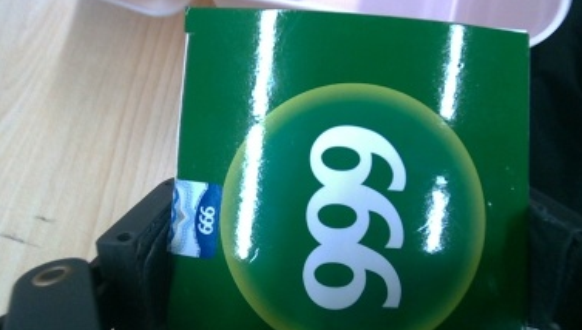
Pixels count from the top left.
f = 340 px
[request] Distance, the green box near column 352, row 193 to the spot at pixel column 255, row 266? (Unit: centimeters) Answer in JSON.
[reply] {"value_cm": 2.6}
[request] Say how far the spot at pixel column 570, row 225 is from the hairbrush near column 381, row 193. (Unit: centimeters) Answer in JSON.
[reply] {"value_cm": null}
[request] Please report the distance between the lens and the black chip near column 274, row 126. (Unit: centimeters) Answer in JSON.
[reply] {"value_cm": null}
